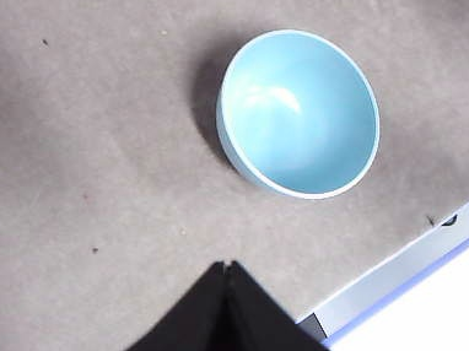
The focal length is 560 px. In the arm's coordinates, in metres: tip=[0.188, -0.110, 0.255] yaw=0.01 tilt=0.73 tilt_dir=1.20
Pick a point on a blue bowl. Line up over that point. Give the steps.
Blue bowl: pixel (296, 108)
Going straight down, the gripper lands at: (100, 332)
Error right in the image ~ 0.137 m
Error up in the image ~ 0.166 m
Image right, in the arm's axes = (cos(yaw), sin(yaw)) = (cos(0.01), sin(0.01)) = (1.000, 0.010)
Image up, in the arm's axes = (-sin(yaw), cos(yaw)) = (-0.010, 1.000)
Move = error right * image right + error up * image up = 0.137 * (1.000, 0.010) + 0.166 * (-0.010, 1.000) = (0.135, 0.167) m
Goal = tip + move = (0.188, -0.110) + (0.135, 0.167) = (0.323, 0.057) m
Length of the move = sqrt(0.135**2 + 0.167**2) = 0.215 m
Lined up before the move (within 0.02 m)? 0.215 >= 0.02, so no
